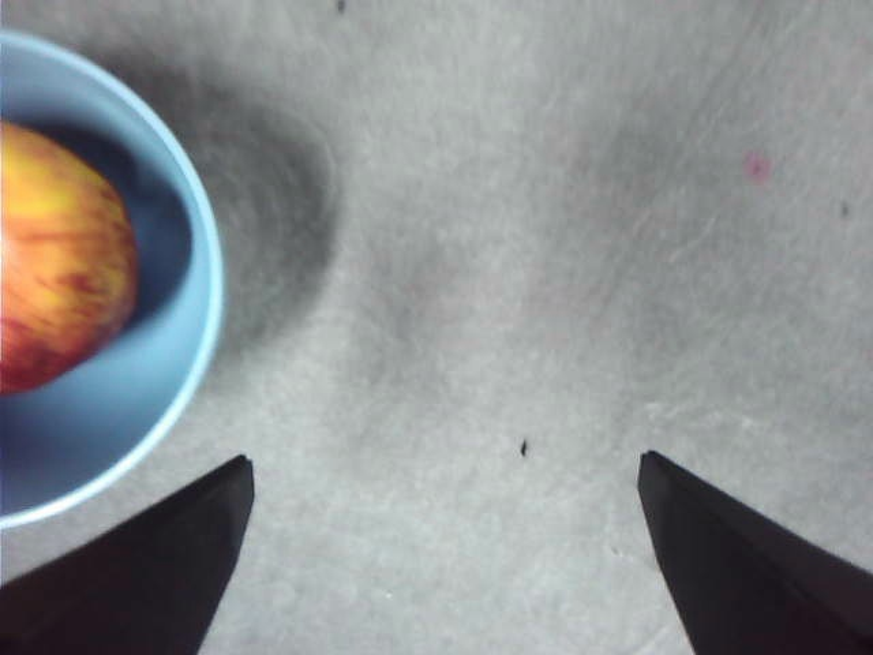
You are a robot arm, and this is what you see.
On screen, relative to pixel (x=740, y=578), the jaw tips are higher.
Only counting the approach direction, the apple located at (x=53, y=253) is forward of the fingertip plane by 3 cm.
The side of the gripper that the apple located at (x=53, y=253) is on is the left.
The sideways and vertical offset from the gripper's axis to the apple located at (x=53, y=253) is 9 cm left and 4 cm up.
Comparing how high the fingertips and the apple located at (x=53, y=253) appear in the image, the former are lower.
